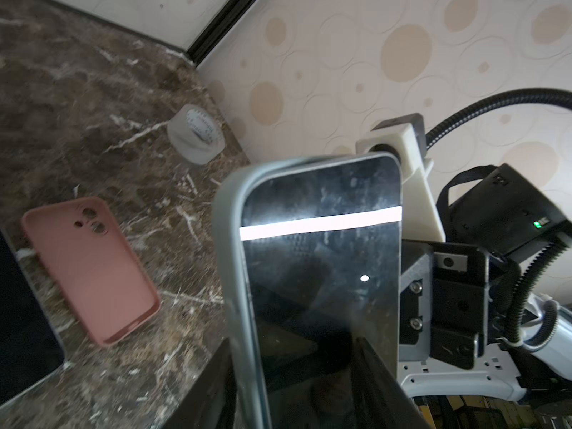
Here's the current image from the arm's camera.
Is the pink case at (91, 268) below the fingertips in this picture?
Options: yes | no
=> no
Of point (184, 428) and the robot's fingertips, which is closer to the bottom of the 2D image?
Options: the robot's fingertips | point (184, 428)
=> point (184, 428)
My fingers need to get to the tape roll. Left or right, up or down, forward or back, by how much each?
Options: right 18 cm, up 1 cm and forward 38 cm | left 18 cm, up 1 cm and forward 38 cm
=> left 18 cm, up 1 cm and forward 38 cm
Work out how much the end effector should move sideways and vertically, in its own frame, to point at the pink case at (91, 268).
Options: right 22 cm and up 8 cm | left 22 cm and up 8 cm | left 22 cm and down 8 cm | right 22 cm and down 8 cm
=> left 22 cm and down 8 cm
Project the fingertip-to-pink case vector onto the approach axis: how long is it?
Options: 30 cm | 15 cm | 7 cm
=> 15 cm
